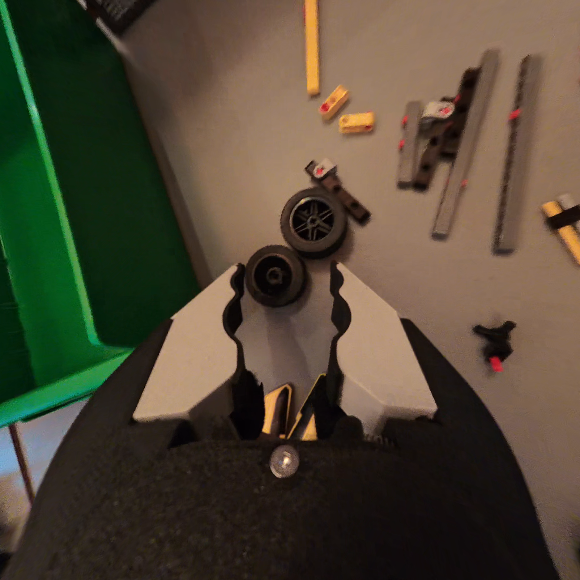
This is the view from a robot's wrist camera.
Give me the depth of point (468,418).
6 centimeters
How far does point (237,368) lie from the point of view of this shot?
7 centimeters
distance camera point (364,552)
4 centimeters
camera to point (263,153) distance pls
19 centimeters
How far from the camera would you say point (515,368) is?
15 centimeters
Checking: how far is point (263,153) from point (302,196)?
6 centimeters
Could you tell me how far apart point (237,368) and point (364,552) really are?
5 centimeters
distance camera point (426,121)
16 centimeters
